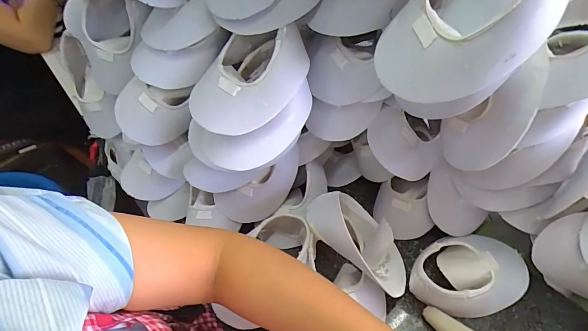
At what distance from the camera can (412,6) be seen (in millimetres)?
272

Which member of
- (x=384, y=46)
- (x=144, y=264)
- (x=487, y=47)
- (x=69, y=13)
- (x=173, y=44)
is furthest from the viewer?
(x=69, y=13)

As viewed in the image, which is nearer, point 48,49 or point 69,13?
point 69,13

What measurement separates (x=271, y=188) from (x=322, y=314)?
21.6 cm

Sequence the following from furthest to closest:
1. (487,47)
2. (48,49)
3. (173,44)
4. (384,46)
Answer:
(48,49) → (173,44) → (384,46) → (487,47)

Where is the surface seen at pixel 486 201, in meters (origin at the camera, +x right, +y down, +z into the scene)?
(0.237, 0.044, 0.399)

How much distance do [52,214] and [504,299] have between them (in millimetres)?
471

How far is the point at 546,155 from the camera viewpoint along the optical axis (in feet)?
1.074

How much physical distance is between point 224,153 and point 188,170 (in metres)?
0.116

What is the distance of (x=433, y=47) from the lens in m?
0.247

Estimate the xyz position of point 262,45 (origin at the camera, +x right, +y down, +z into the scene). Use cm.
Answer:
(-3.5, -13.2, 35.9)

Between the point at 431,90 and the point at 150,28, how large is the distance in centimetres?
32.3

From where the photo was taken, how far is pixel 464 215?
0.435m

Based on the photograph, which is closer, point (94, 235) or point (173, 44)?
point (94, 235)

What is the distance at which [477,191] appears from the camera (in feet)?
1.309

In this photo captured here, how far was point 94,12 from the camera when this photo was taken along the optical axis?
18.87 inches

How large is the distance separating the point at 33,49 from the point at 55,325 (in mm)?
1028

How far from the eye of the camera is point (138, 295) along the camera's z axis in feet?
0.828

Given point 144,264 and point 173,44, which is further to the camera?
point 173,44

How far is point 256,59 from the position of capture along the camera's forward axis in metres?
0.373

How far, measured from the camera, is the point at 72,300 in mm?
178

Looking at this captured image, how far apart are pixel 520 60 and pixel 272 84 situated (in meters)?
0.206

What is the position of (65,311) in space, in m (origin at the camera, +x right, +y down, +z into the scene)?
(-0.121, 0.077, 0.173)
